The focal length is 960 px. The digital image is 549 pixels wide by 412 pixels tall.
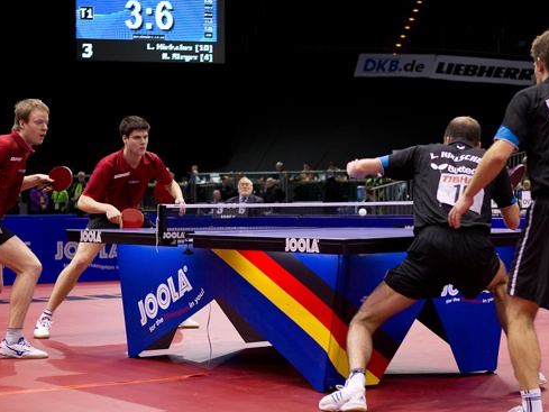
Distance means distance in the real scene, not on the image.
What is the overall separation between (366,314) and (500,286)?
0.91 metres

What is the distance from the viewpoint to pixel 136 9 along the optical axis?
61.3 ft

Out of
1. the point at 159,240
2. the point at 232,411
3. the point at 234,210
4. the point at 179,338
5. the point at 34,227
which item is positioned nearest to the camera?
the point at 232,411

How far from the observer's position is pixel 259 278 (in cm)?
600

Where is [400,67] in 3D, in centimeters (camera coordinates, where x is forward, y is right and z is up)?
(2548, 335, 368)

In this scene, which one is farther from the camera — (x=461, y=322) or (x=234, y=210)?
(x=234, y=210)

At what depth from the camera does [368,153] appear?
26.8 meters

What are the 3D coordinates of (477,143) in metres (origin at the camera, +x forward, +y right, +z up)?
(5.55, 1.18, 0.37)

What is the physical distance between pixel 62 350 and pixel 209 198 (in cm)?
1311

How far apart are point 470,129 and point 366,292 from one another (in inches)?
45.0

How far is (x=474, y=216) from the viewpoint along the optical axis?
5302 millimetres

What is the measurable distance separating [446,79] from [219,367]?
20.2 metres

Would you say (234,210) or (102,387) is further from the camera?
(234,210)

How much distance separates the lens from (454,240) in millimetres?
5232

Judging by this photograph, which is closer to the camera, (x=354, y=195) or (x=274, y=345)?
(x=274, y=345)

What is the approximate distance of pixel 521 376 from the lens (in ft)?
14.8

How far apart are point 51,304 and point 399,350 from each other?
306 cm

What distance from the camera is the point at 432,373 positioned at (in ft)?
21.1

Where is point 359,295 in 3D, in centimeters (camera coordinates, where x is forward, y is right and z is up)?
(569, 51, -54)

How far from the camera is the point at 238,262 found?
20.1 feet

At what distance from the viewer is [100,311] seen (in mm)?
10382

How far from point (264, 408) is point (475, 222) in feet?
5.10

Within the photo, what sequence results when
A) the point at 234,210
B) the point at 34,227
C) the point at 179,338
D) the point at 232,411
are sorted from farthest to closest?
1. the point at 234,210
2. the point at 34,227
3. the point at 179,338
4. the point at 232,411
